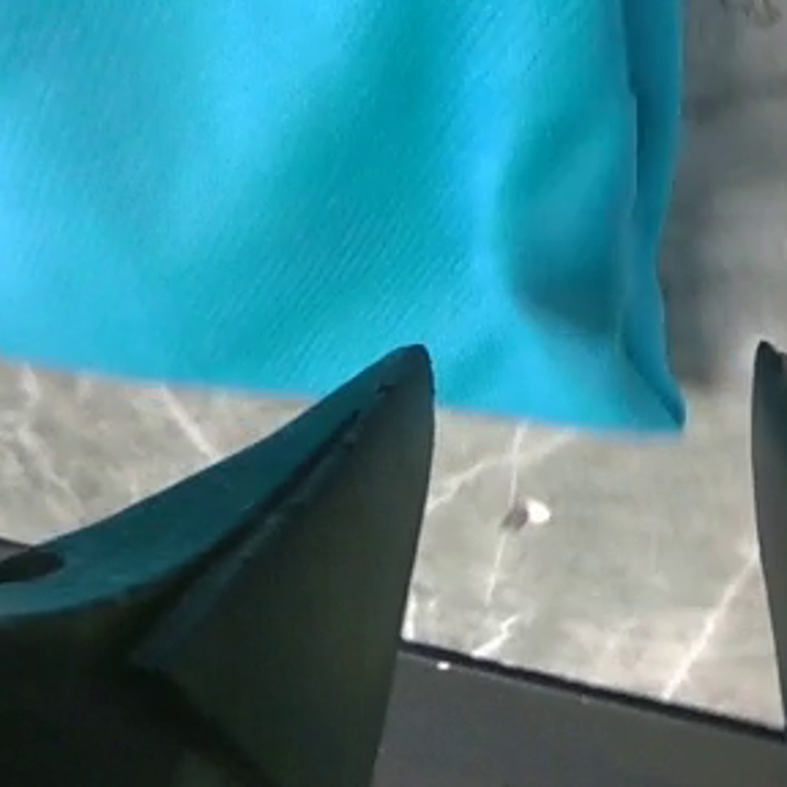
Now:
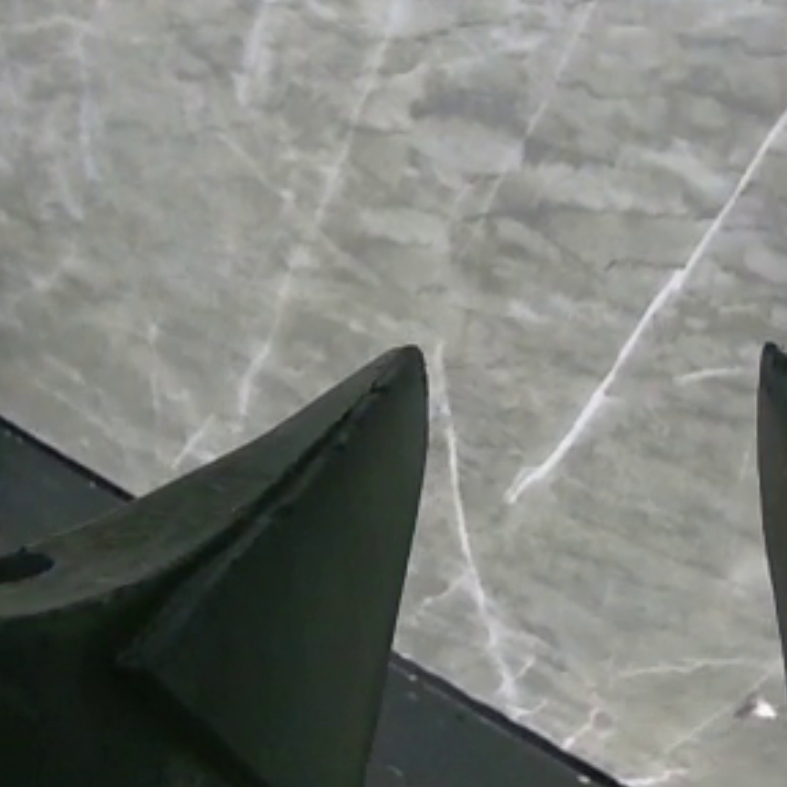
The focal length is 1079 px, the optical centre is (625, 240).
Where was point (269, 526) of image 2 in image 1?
on the gripper
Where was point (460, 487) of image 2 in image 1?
hidden
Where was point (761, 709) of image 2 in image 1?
[533, 512]
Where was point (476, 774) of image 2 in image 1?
hidden
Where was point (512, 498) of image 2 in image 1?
hidden
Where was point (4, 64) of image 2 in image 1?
out of view
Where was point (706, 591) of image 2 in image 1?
hidden
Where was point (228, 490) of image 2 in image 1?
on the gripper
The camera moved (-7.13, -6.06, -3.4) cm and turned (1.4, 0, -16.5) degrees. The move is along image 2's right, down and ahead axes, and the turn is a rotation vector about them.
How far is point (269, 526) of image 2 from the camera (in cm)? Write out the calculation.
In image 1: it moves with the camera, so can't triangulate
Depth by eye ≈ 8.6 cm
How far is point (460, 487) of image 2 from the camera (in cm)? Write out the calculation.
In image 1: hidden, so can't triangulate
Depth by eye ≈ 28.5 cm
